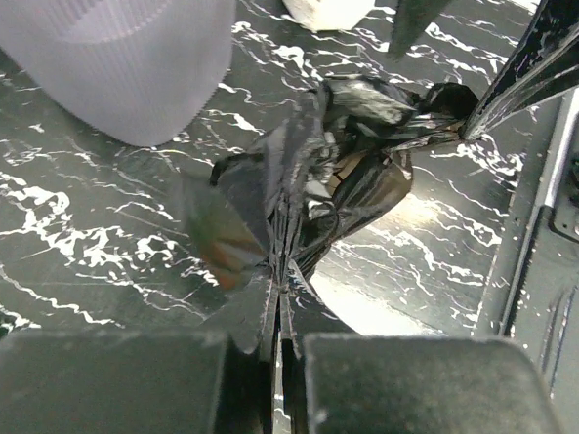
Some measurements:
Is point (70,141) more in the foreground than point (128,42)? Nope.
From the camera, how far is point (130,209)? 436 millimeters.
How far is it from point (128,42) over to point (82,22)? 289 millimeters.
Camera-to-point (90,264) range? 414 millimeters.
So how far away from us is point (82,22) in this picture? 491 millimeters.
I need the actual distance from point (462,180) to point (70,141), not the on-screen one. 492 millimeters.
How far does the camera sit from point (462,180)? 499 millimeters.
